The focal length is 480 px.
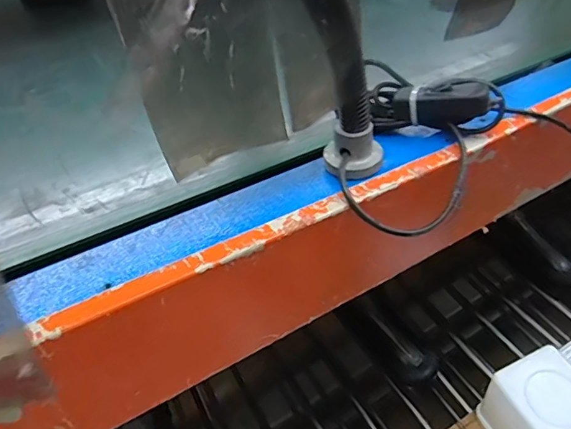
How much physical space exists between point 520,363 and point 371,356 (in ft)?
0.828

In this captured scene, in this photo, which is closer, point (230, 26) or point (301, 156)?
point (230, 26)

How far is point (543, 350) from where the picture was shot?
0.574m

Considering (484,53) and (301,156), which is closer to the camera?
(301,156)

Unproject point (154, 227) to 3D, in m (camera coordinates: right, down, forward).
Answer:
(-0.071, 0.006, 0.276)

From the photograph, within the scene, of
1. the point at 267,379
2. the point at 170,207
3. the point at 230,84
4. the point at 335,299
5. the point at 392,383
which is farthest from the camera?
the point at 267,379

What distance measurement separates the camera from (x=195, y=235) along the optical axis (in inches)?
10.64

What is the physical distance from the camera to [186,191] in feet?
0.977

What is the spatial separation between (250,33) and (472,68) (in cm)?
25.7

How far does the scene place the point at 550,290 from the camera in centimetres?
81.9

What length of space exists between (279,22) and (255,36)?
0.038 ft

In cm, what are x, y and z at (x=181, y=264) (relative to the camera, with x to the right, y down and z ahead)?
(-5.1, 2.4, 25.1)

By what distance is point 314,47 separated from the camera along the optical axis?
21.2 centimetres

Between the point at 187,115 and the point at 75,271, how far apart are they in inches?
4.31

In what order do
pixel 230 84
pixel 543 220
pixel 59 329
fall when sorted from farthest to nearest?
pixel 543 220 → pixel 59 329 → pixel 230 84

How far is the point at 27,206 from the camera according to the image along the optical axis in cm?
30.1

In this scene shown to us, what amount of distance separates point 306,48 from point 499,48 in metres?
0.268

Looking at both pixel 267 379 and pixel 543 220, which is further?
pixel 267 379

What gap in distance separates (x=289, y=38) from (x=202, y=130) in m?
0.054

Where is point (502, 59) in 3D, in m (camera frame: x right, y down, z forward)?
(0.183, -0.131, 0.382)

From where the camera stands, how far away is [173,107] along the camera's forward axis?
0.199 m

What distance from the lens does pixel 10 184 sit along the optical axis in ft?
1.039

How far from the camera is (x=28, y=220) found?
0.290m
